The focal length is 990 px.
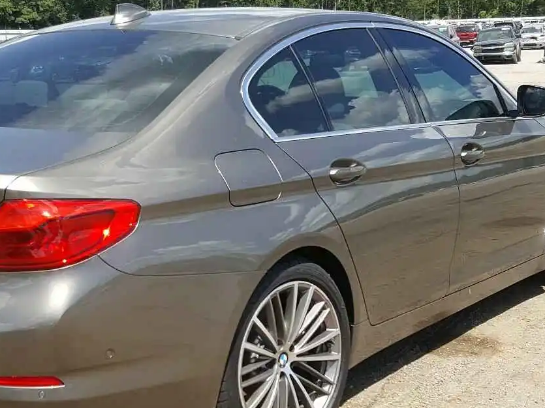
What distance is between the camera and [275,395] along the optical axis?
3535mm

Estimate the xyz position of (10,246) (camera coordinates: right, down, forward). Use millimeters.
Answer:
(-751, 122, 2805)

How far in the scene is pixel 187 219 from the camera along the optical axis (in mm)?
3117

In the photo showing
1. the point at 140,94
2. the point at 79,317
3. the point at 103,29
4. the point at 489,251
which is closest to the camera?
the point at 79,317

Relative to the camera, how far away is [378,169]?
13.2 ft

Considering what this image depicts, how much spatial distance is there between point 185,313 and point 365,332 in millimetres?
1155

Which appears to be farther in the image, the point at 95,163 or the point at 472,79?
the point at 472,79

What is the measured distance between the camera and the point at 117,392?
295cm

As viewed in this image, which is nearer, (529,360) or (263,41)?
(263,41)

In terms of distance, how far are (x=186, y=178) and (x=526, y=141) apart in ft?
8.55

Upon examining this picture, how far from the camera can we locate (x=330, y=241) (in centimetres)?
367

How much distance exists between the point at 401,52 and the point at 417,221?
2.80 ft

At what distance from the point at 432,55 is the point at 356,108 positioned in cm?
91

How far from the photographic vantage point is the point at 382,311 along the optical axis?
4.09 metres

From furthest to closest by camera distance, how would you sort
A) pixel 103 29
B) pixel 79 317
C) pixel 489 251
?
pixel 489 251 > pixel 103 29 > pixel 79 317

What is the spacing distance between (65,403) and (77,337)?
0.21 metres

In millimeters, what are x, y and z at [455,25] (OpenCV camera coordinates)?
(10695, -10451, 59475)

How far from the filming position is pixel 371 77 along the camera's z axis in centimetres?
432

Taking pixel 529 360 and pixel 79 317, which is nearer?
pixel 79 317

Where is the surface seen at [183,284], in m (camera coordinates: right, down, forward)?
(-0.28, 0.25, 3.07)

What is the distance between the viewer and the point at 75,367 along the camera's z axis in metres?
2.85

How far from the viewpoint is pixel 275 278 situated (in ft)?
11.2

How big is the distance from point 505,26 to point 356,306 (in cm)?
4315
